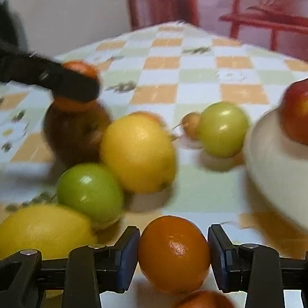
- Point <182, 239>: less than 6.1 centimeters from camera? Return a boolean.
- False
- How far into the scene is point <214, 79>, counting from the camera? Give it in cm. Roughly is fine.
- Around 40 centimeters
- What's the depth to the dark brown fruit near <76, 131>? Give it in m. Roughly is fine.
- Around 0.24 meters
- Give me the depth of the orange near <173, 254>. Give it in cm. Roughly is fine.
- Around 12 centimeters
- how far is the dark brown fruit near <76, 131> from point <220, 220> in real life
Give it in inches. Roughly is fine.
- Around 5 inches
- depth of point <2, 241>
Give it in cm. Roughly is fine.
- Around 15 centimeters
